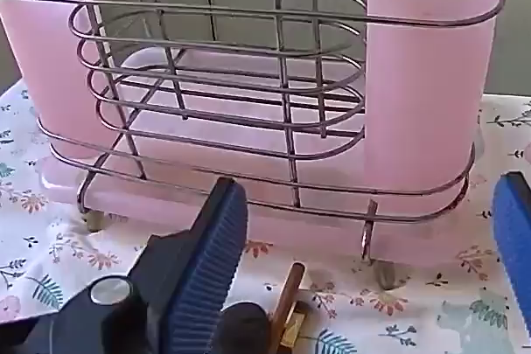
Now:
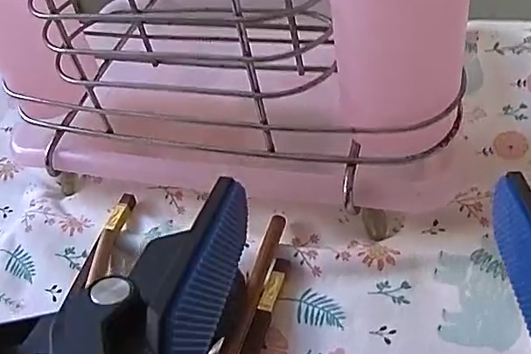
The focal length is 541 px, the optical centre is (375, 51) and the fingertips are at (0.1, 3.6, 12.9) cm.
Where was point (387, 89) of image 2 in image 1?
[407, 156]
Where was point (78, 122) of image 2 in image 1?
[109, 165]
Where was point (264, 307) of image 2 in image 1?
[285, 344]
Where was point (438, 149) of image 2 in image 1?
[447, 211]
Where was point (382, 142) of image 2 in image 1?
[399, 203]
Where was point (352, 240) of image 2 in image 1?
[364, 288]
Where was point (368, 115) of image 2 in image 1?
[389, 179]
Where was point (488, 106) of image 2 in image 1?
[489, 173]
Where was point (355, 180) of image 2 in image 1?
[372, 235]
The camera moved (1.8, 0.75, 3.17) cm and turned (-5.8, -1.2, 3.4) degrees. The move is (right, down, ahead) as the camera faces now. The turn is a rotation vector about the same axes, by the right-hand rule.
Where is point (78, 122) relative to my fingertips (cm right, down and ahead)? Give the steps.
In image 1: (109, 165)
Lens distortion: too large to triangulate
Depth ≈ 27.2 cm
Right of the camera ≈ -16.8 cm
Down from the camera ≈ 4.1 cm
From the fingertips = (right, down, depth) - fingertips = (-16.8, 4.1, 27.2) - (0.1, 3.6, 12.9) = (-16.9, 0.5, 14.3) cm
If I closed now, would that point be between the fingertips? no
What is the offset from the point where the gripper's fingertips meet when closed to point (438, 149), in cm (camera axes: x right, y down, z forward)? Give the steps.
In image 1: (447, 211)
Lens distortion: too large to triangulate
Depth ≈ 24.1 cm
Right of the camera = (x - centre x) × depth / focal length = (438 - 375) × 24.1 / 541 = 2.8 cm
Down from the camera = (y - centre y) × depth / focal length = (149 - 51) × 24.1 / 541 = 4.4 cm
From the fingertips = (right, down, depth) - fingertips = (2.8, 4.4, 24.1) - (0.1, 3.6, 12.9) = (2.7, 0.8, 11.2) cm
If I closed now, would that point be between the fingertips? no
